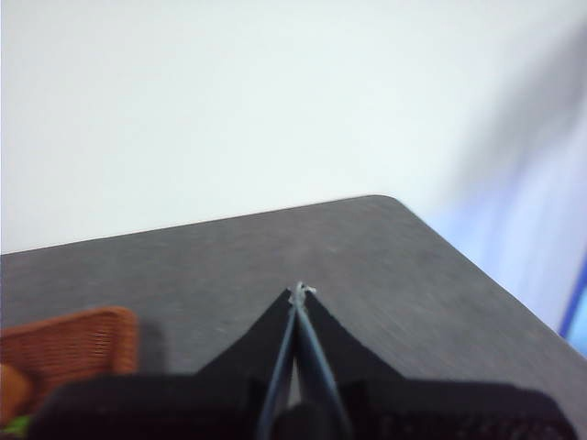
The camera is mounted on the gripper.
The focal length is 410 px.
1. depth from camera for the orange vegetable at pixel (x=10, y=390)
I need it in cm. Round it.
38 cm.
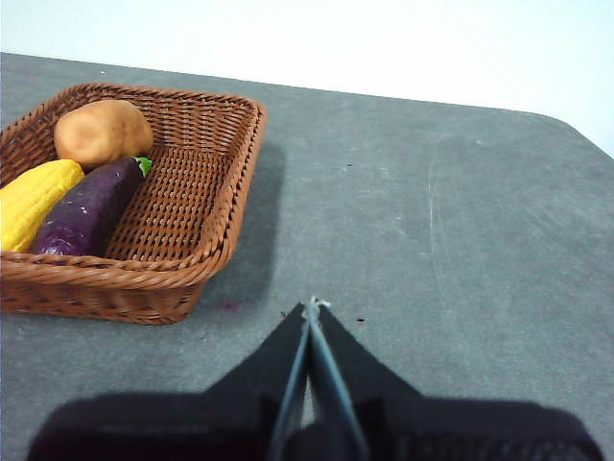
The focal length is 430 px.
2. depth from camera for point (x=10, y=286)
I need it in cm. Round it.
24 cm.
